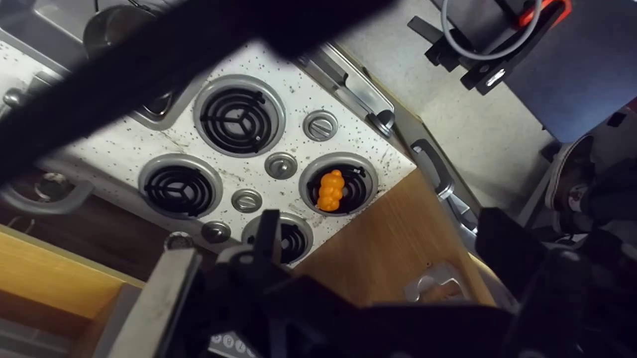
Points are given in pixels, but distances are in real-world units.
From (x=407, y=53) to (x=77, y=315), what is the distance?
1029 mm

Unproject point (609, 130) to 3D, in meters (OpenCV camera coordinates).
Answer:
(0.950, -0.162, 1.194)

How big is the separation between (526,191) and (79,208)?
145.4 centimetres

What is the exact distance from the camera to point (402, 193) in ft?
1.94

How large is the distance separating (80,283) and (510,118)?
50.86 inches

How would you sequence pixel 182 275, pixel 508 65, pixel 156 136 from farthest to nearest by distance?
pixel 156 136 > pixel 508 65 > pixel 182 275

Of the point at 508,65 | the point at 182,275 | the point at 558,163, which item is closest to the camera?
the point at 182,275

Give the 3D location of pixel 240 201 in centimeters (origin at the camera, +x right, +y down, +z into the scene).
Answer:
(-13.4, 3.6, 62.8)

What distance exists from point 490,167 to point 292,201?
0.99 m

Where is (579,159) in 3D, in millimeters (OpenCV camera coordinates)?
(889, -70, 1246)

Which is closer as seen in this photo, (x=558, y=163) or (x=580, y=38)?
(x=580, y=38)

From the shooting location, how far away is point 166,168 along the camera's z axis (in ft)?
1.88

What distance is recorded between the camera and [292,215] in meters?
0.66

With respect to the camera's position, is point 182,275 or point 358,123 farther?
point 358,123

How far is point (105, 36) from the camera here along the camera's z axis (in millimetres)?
447

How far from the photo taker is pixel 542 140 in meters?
1.29

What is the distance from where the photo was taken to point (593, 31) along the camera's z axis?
42.3cm

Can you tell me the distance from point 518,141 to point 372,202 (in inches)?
35.96

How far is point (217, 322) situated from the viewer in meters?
0.10

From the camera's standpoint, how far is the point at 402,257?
51.5 centimetres

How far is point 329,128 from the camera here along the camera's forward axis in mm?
556

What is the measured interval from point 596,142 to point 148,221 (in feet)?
4.51

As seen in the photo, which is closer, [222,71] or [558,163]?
[222,71]
